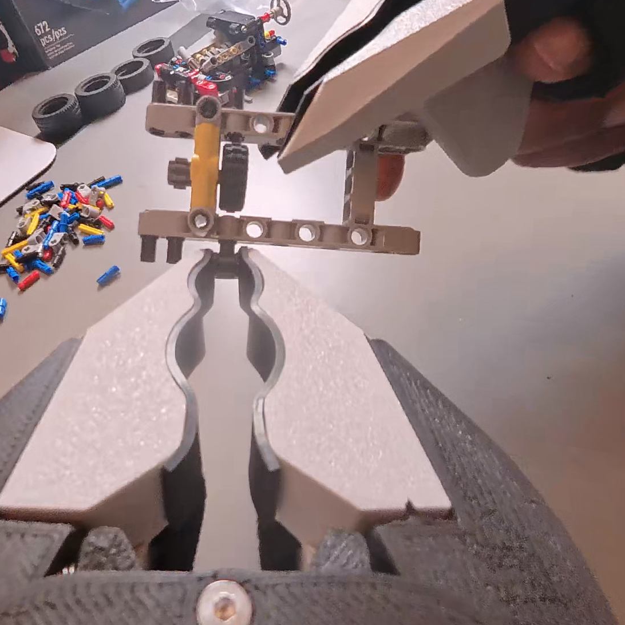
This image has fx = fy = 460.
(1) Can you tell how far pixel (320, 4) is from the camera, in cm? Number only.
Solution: 47.4
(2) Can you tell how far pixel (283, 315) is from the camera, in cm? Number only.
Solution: 10.3
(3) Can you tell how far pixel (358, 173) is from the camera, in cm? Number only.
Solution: 15.0
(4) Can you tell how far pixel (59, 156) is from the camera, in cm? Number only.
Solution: 36.7
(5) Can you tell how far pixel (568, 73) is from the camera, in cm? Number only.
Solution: 13.4
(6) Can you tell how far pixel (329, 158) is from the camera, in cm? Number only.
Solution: 31.6
